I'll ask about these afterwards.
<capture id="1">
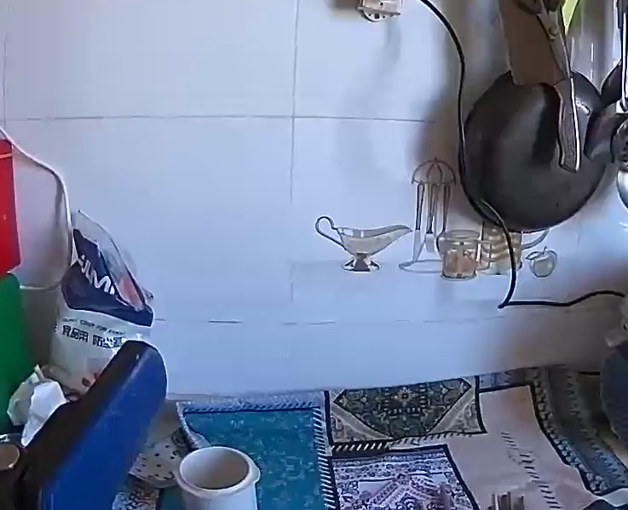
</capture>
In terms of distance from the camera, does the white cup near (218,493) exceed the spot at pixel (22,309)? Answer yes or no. No
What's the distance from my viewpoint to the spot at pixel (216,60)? 0.661 metres
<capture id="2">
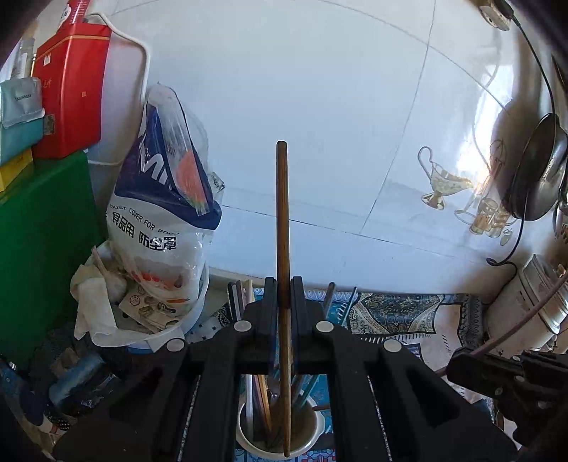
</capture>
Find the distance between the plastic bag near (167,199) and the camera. 0.166 metres
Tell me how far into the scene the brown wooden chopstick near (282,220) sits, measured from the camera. 0.130 metres
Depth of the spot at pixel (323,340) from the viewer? 0.074 metres
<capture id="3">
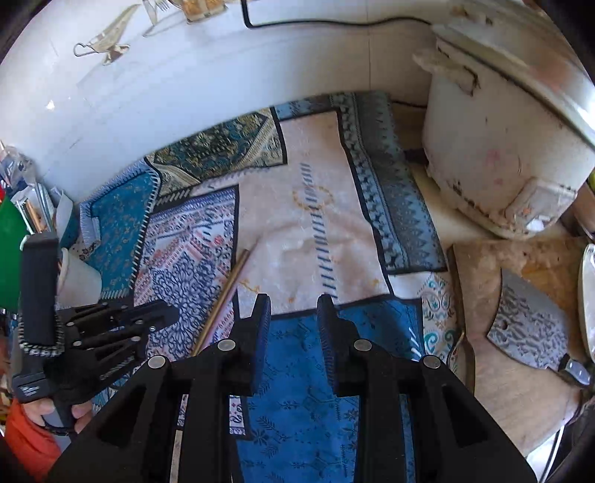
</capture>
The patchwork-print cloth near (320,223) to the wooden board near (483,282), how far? 0.208 metres
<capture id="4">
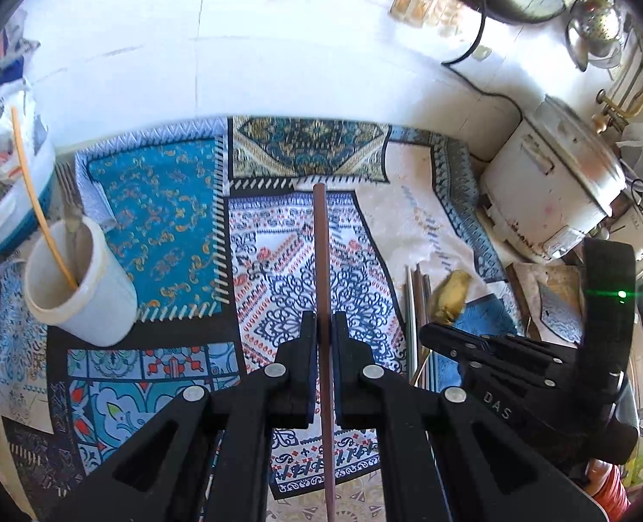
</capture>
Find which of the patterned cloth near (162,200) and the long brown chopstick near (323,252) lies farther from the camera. The patterned cloth
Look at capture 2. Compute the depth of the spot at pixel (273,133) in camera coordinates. 0.238 metres
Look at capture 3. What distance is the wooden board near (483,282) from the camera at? 0.182 metres
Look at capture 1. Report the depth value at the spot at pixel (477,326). 0.784 metres
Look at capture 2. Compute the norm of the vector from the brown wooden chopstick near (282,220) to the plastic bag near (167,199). 0.107 metres
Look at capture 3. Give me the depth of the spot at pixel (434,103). 0.199 metres
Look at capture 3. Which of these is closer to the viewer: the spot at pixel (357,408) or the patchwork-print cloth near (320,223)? The spot at pixel (357,408)
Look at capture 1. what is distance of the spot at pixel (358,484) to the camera 0.660 metres
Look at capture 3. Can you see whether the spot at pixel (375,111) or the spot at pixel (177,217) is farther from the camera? The spot at pixel (177,217)
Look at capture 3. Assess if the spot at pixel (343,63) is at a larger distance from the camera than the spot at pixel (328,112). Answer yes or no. No
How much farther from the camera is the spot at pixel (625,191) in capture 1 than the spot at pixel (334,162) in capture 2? 0.409 metres
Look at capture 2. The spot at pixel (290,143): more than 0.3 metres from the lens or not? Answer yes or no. No
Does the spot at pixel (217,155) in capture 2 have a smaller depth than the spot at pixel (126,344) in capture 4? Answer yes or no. No
